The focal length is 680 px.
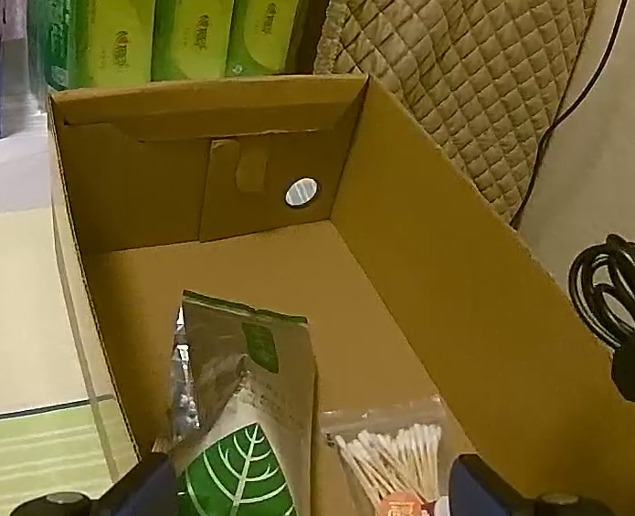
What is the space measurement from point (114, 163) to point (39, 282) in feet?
0.314

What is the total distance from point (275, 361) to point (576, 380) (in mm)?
158

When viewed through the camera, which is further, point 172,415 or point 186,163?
point 186,163

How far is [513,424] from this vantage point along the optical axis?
14.16 inches

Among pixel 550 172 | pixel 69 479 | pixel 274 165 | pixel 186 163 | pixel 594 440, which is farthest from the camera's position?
pixel 550 172

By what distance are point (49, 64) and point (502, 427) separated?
0.445 m

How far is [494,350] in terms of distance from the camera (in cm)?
36.8

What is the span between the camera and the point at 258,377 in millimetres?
337

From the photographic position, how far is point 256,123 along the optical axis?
423 mm

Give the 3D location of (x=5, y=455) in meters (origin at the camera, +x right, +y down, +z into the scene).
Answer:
(-0.169, 0.104, 0.330)

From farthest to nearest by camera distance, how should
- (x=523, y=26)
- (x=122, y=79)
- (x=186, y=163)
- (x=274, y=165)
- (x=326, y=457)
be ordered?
1. (x=523, y=26)
2. (x=122, y=79)
3. (x=274, y=165)
4. (x=186, y=163)
5. (x=326, y=457)

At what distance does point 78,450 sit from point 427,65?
2.017ft

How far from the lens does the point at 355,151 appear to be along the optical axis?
47.4 cm

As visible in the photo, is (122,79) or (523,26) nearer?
(122,79)

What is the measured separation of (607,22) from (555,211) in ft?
0.962

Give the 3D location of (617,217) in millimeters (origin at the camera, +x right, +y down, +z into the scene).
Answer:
(409, -59, 869)

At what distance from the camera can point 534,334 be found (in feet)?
1.104

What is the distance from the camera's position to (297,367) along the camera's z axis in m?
0.382

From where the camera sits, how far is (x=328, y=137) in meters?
0.464

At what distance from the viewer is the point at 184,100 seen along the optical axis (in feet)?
1.281

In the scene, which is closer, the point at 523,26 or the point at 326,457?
the point at 326,457

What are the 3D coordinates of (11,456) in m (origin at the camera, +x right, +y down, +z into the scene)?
(-0.165, 0.105, 0.330)

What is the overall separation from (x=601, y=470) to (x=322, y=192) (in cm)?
28.3
